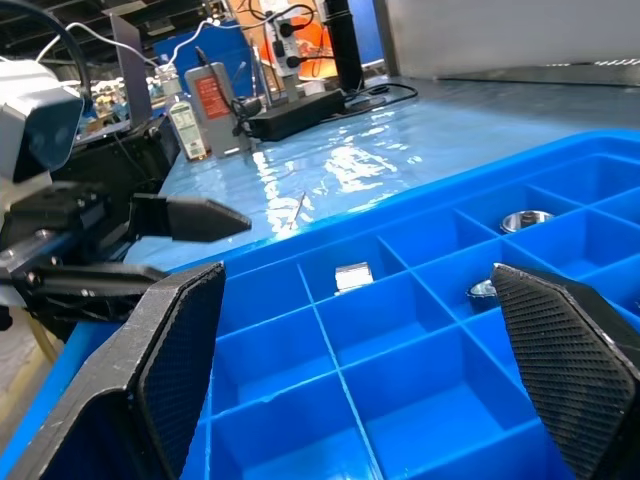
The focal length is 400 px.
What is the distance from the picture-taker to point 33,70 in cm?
17.2

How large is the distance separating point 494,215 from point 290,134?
0.640 meters

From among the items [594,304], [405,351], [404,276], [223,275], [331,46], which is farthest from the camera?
[331,46]

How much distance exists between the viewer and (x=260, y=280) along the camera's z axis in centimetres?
23.8

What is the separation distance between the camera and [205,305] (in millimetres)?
89

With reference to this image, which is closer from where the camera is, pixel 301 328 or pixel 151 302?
pixel 151 302

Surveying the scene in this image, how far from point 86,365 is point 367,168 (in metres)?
0.485

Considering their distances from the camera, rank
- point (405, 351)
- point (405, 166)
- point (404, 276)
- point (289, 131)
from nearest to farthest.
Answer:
point (405, 351), point (404, 276), point (405, 166), point (289, 131)

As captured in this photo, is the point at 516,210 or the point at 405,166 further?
the point at 405,166

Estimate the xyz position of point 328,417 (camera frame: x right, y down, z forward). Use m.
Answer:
(0.006, 0.075, 0.165)

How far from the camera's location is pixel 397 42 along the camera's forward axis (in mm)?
1119

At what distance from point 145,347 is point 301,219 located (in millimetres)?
362

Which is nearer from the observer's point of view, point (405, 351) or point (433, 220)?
point (405, 351)

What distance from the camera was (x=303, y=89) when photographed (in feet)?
3.415

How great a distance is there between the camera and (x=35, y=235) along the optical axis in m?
0.175

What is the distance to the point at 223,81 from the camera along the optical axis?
0.730 meters

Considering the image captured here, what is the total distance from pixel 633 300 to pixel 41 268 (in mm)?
258

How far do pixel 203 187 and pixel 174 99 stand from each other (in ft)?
0.872

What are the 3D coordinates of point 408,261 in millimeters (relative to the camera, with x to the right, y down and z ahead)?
(60, 13, 252)

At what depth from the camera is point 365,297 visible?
0.659 ft

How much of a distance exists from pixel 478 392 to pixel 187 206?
0.560 feet

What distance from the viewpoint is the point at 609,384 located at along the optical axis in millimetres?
64

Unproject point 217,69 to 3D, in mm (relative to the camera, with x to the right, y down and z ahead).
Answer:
(-178, -315, 712)
